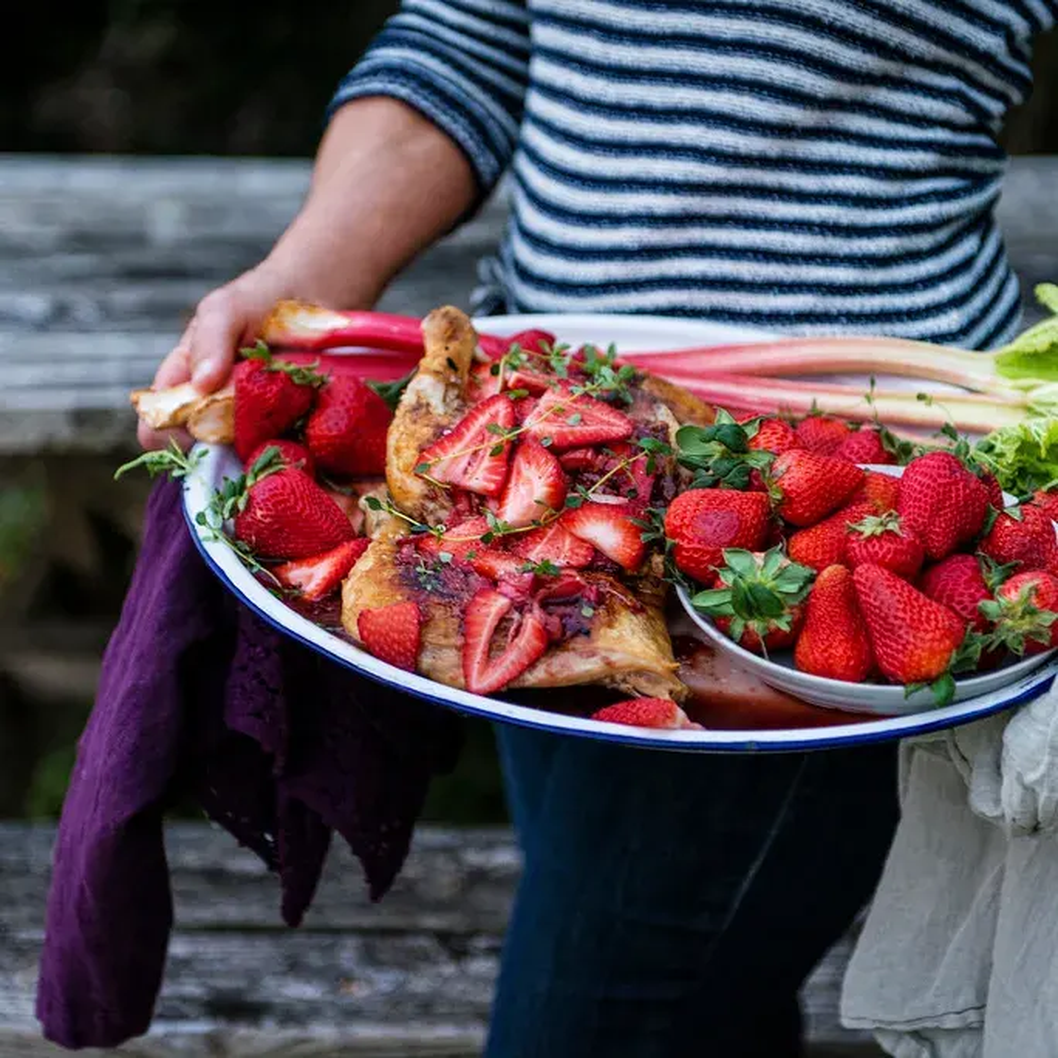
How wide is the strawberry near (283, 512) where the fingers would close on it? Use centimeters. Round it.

4

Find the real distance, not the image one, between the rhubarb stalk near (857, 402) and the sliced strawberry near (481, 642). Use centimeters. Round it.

26

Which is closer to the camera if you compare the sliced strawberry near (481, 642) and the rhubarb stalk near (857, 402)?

sliced strawberry

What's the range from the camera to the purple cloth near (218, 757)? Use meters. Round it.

0.90

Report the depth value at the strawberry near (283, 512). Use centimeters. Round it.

82

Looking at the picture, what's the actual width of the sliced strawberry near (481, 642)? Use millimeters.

32

